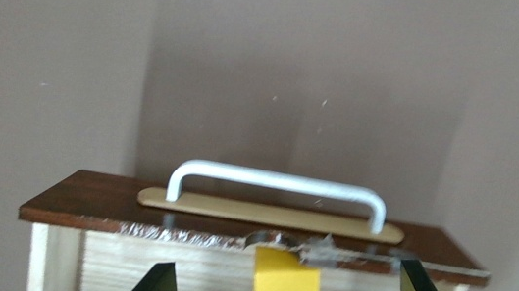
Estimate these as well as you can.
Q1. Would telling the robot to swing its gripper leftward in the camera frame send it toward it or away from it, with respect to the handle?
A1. toward it

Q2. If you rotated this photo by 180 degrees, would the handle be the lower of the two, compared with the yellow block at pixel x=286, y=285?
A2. yes

